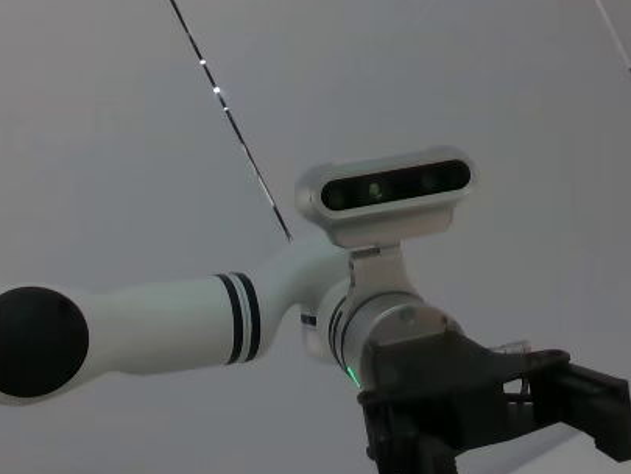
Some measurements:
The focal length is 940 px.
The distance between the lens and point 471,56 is 1005 millimetres.
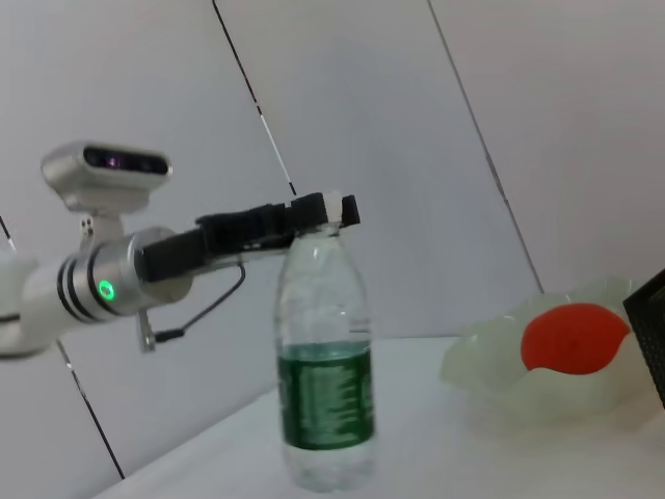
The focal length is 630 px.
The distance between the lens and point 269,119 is 1000 millimetres.
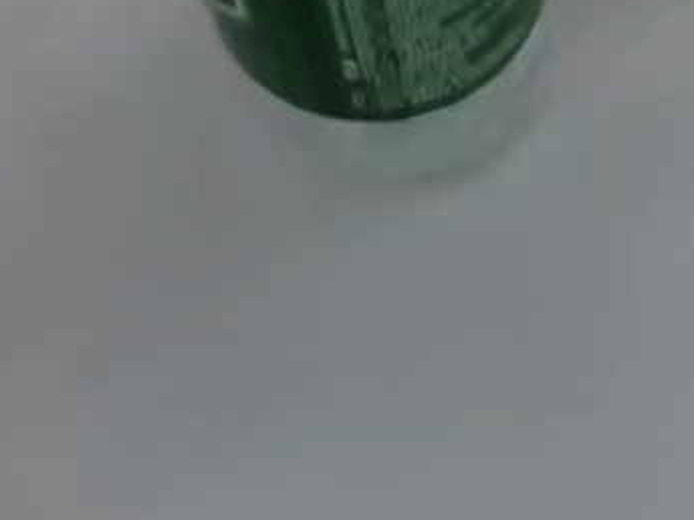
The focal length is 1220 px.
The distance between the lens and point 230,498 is 212 millimetres.
